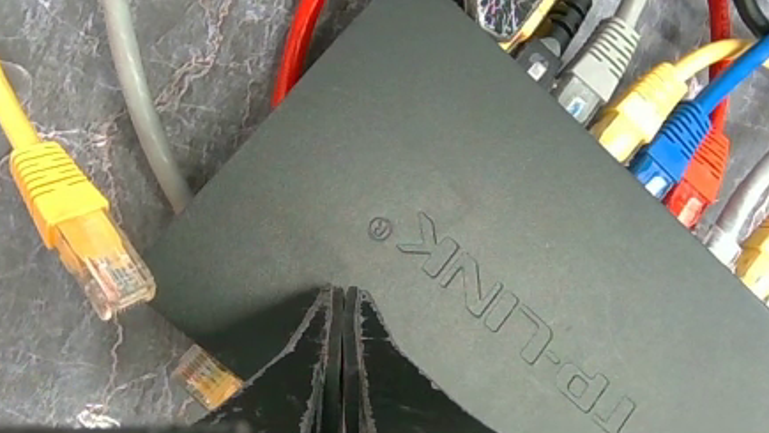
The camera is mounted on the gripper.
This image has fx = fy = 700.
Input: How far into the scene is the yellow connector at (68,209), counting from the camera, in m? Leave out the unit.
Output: 0.142
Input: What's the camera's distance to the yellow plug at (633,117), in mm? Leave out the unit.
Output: 183
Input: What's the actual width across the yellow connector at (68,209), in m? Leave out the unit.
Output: 0.014
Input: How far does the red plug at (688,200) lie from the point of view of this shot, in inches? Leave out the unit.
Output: 7.5
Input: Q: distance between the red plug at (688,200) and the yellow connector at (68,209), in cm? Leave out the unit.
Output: 15.9
